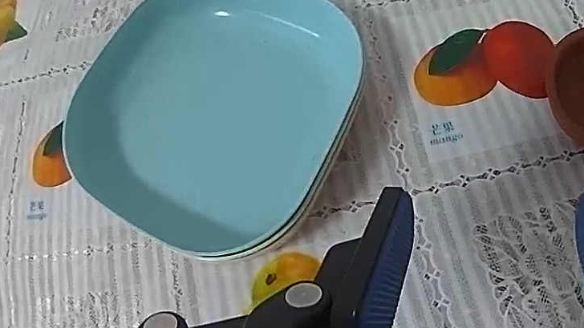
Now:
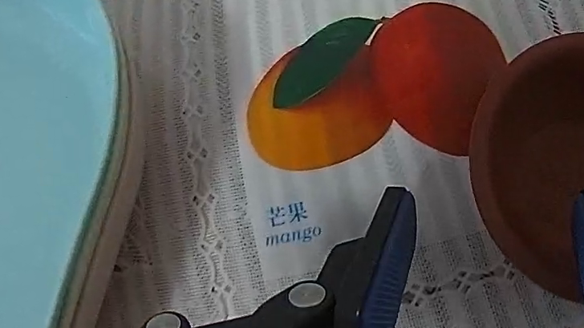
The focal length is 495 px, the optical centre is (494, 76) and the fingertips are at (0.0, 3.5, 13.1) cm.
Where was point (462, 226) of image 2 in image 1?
[540, 134]
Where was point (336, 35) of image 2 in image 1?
[460, 38]
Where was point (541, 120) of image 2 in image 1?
[578, 77]
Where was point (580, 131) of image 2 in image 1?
out of view
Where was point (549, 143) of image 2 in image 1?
out of view
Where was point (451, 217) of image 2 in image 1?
[534, 130]
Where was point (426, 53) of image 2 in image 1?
[513, 47]
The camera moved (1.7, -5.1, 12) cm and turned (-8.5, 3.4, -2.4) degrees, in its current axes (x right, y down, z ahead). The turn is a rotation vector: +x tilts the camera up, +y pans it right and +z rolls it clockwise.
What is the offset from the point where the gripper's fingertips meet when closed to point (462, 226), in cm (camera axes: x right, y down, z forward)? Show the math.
Same point in image 1: (540, 134)
Lens distortion: small
With the camera's turn undone = (540, 134) rotated by (8.5, -3.4, 2.4) degrees = (509, 61)
Shift in y = 61 - 226 = -165 px
Pixels from centre = 61 - 76 = -15 px
Depth = (focal length × move down - pixels from centre × move ahead) / shift = (495 × (-5.1) - (-15) × 12) / (-165) = (-2524.5 - (-180)) / (-165) = -2344.5 / (-165) = 14.2 cm
Right of the camera = (x - centre x) × depth / focal length = (462 - 494) × 14.2 / 495 = -0.9 cm
Down from the camera = (y - centre y) × depth / focal length = (226 - 76) × 14.2 / 495 = 4.3 cm
Offset = (right, down, depth) - fingertips = (-0.9, 4.3, 14.2) - (0.0, 3.5, 13.1) = (-0.9, 0.8, 1.1) cm
If I closed now, would that point be between the fingertips? maybe
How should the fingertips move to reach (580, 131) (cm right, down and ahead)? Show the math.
Same point in image 1: out of view, so can't triangulate
Depth ≈ 14.1 cm
Right of the camera = (x - centre x) × depth / focal length = (580 - 494) × 14.1 / 495 = 2.4 cm
Down from the camera = (y - centre y) × depth / focal length = (131 - 76) × 14.1 / 495 = 1.6 cm
Offset = (right, down, depth) - fingertips = (2.4, 1.6, 14.1) - (0.0, 3.5, 13.1) = (2.4, -1.9, 1.0) cm
If I closed now, would that point be between the fingertips? maybe
